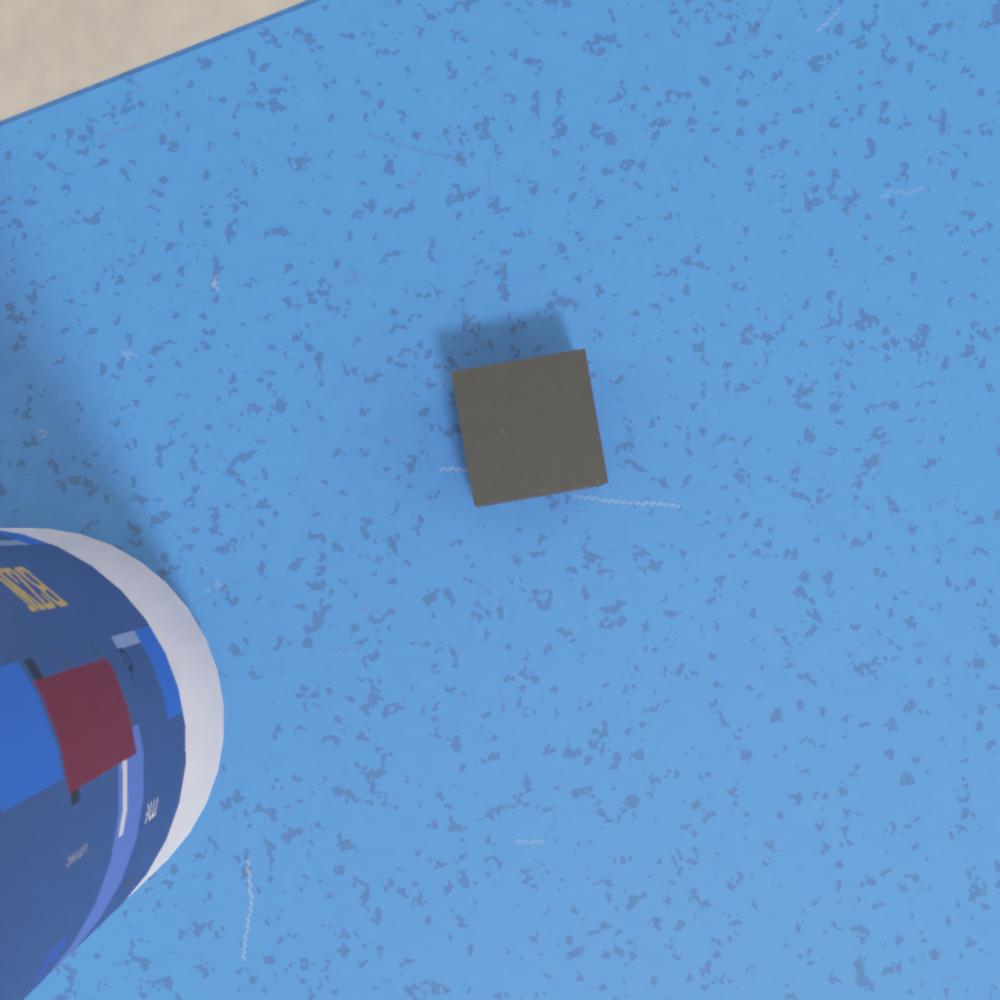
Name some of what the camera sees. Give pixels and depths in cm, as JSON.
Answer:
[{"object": "cube", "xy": [529, 428], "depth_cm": 31.1}]

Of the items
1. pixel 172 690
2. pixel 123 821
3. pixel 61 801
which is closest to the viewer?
pixel 61 801

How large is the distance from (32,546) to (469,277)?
0.115 m

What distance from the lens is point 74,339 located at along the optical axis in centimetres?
34.0

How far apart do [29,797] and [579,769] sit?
159mm

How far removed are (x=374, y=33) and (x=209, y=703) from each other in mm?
155

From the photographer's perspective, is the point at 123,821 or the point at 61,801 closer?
the point at 61,801

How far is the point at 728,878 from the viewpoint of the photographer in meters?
0.337

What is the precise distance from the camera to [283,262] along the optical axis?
340 mm

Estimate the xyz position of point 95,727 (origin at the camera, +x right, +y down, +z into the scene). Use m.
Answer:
(-0.065, 0.036, 0.239)

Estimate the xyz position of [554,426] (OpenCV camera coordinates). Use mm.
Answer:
(11, -15, 311)

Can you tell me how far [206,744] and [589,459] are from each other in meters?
0.102

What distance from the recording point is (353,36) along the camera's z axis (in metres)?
0.341

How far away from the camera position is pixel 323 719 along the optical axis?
338 millimetres

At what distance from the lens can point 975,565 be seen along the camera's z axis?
33.8 centimetres

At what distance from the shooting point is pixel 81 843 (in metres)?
0.226

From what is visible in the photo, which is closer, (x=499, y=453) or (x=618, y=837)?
(x=499, y=453)

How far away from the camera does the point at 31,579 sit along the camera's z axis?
256mm
